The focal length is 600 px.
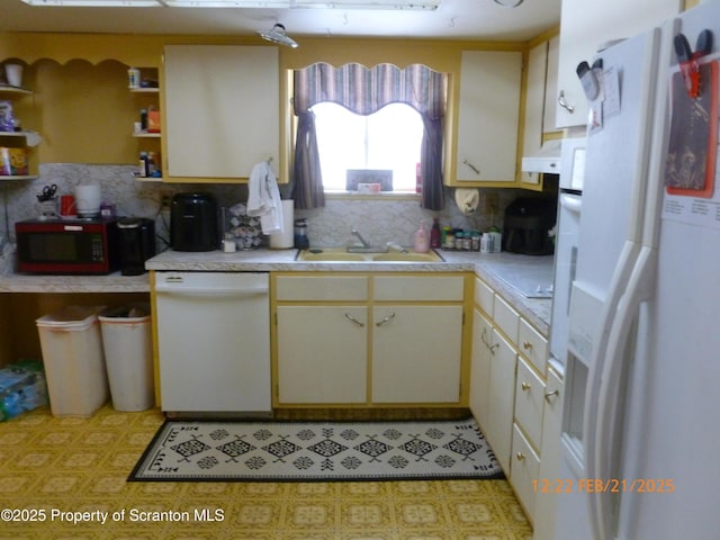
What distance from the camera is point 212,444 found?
9.96ft

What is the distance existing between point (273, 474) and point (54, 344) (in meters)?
1.43

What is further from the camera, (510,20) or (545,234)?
(545,234)

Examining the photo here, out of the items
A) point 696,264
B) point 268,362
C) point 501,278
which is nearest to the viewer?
point 696,264

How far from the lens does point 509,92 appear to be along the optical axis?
331 centimetres

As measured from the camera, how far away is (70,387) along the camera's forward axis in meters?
3.26

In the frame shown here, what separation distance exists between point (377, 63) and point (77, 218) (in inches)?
75.3

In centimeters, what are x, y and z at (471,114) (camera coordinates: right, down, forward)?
(63, -87, 334)

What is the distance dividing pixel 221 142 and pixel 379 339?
138cm

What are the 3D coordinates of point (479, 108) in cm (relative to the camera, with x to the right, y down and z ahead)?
(67, -90, 333)

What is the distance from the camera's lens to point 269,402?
128 inches

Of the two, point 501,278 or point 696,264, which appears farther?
point 501,278

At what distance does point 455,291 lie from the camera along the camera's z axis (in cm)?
318

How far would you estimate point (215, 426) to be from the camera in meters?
3.23

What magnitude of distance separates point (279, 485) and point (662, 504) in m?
1.99

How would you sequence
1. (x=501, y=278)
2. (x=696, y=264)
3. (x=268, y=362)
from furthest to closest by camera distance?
(x=268, y=362) → (x=501, y=278) → (x=696, y=264)

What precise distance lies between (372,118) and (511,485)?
2237 mm

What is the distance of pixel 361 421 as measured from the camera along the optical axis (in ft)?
10.9

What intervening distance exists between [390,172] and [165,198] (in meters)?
1.39

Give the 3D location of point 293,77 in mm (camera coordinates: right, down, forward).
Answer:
(-388, -1117, 3461)

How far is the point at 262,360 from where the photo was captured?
320 cm

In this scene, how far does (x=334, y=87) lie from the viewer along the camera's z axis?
3.47m
